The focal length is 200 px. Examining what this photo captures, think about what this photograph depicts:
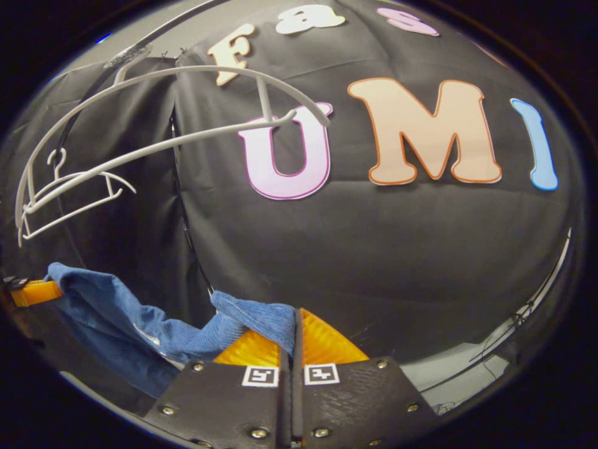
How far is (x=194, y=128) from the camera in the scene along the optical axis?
2.039 ft

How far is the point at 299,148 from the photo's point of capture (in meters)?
0.501

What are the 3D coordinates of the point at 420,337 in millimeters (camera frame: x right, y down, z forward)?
(420, 425, 478)

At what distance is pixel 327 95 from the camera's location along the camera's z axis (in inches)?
16.05

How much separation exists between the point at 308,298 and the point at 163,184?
71.7cm

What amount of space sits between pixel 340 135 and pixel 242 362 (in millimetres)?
508

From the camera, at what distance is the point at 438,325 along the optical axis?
43.9 centimetres

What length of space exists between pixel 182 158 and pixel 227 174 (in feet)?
0.910

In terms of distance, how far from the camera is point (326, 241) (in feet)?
1.727

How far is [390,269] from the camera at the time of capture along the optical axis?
468 mm

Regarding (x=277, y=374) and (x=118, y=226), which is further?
(x=118, y=226)

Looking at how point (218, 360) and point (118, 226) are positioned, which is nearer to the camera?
point (218, 360)

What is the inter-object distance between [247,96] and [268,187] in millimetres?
361

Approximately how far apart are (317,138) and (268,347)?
1.660 ft

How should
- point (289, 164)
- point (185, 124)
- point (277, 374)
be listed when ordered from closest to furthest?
1. point (277, 374)
2. point (289, 164)
3. point (185, 124)

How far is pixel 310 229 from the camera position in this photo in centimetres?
53.8

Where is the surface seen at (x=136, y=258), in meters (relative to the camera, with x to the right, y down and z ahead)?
(-0.650, 0.149, 0.589)

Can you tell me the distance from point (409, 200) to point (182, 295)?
0.911 meters

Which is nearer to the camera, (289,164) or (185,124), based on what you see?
(289,164)

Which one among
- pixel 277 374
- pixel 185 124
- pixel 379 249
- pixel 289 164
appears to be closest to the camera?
pixel 277 374

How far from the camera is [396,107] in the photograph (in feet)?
1.111

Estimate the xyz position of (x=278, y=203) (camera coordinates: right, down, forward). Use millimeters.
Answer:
(-57, -67, 556)

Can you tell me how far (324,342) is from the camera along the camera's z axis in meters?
0.089
